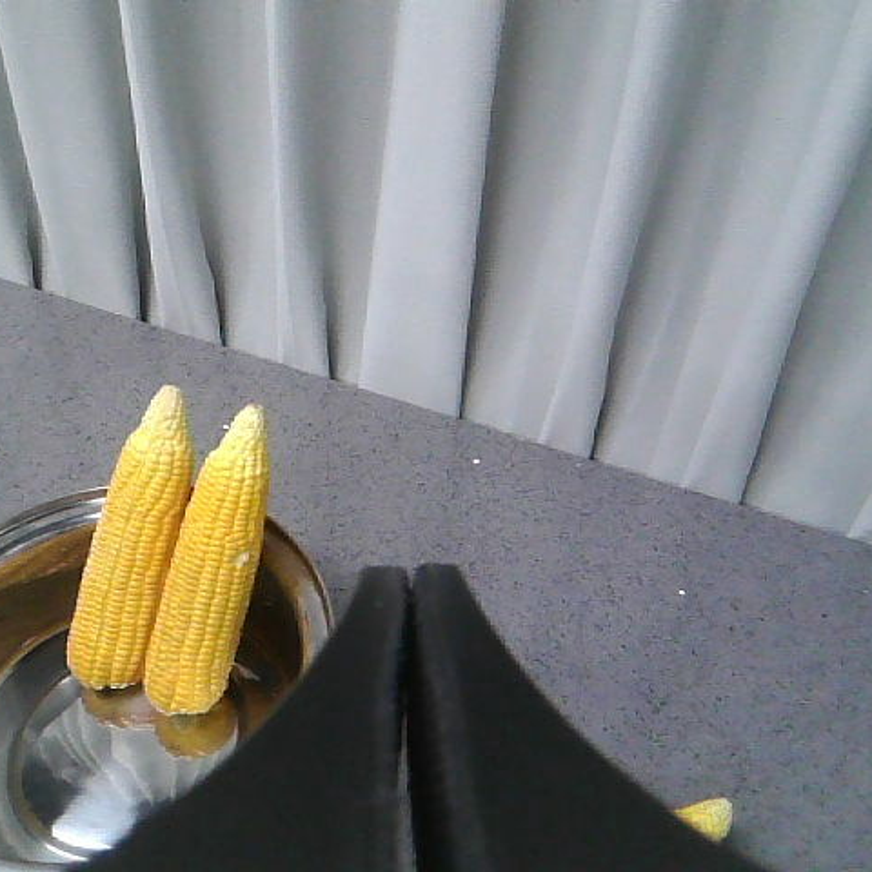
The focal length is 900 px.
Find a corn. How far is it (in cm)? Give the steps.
Location: (135, 535)
Edge pixels: (96, 686), (173, 387)
Span in the image = √((173 - 96)² + (686 - 387)²) = 309 px
Actual span ≈ 17.4 cm
Distance from the camera = focal length · actual span / span in the image = 900 · 17.4 / 309 = 50.7 cm
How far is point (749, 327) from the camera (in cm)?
65.7
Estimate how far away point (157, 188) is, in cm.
78.2
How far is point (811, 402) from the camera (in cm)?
69.6
